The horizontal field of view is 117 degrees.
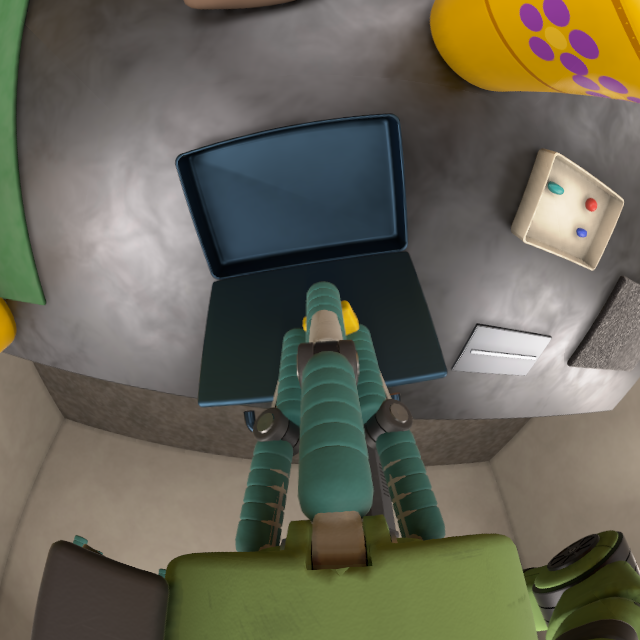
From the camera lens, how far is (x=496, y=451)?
2.192 meters

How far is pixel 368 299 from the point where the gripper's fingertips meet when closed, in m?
0.110

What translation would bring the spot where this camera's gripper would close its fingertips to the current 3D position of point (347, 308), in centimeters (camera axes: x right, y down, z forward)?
(0.9, -1.3, -0.3)

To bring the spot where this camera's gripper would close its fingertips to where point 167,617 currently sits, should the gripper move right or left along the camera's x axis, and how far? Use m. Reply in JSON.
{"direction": "left", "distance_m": 0.029}

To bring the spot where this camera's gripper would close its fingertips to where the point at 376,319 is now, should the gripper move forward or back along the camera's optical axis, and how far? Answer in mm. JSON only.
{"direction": "forward", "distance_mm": 92}

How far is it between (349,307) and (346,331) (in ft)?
0.037

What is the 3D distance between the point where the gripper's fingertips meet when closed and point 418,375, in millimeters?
93

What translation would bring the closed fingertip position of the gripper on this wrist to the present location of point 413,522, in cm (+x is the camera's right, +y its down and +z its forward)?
(2.5, 5.1, -5.7)

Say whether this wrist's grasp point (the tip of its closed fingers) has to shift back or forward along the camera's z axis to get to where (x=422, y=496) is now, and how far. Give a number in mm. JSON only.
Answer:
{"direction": "back", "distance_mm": 52}

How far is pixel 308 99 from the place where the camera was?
0.211m

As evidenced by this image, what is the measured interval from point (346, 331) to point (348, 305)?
1.2 centimetres

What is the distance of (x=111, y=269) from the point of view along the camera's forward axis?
0.294 m

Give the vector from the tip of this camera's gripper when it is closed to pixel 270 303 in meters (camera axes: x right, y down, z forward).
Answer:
(-0.042, -0.021, 0.113)

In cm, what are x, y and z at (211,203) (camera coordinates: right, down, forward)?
(-9.8, -10.6, 25.8)

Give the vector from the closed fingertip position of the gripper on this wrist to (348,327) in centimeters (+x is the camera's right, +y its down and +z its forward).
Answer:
(0.9, -0.5, 0.1)

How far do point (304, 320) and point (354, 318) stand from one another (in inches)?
0.86

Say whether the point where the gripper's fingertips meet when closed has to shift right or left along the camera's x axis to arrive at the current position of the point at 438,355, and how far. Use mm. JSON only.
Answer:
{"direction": "right", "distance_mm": 78}

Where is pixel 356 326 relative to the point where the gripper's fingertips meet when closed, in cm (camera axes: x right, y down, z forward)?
(1.3, -0.6, 0.2)

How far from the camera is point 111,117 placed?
20.0cm

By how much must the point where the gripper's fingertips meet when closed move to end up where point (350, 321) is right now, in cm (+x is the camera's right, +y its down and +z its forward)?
(1.0, -0.8, 0.0)
